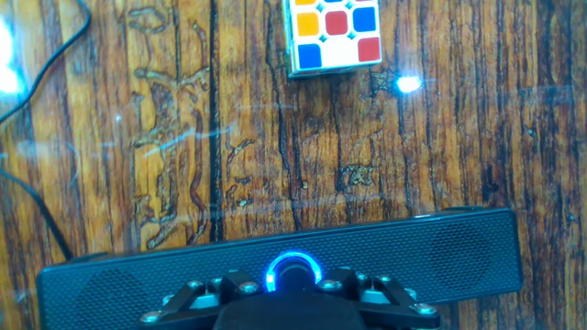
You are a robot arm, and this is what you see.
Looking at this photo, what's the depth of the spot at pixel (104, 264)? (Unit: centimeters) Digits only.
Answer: 25.8
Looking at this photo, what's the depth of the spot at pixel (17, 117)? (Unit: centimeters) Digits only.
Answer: 29.7
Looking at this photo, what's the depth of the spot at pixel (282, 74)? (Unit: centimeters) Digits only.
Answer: 31.5
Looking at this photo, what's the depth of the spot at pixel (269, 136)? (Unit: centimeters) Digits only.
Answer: 32.0
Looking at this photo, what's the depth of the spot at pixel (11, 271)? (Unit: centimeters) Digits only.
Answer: 30.8
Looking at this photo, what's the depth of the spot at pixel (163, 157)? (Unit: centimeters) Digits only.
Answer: 31.2
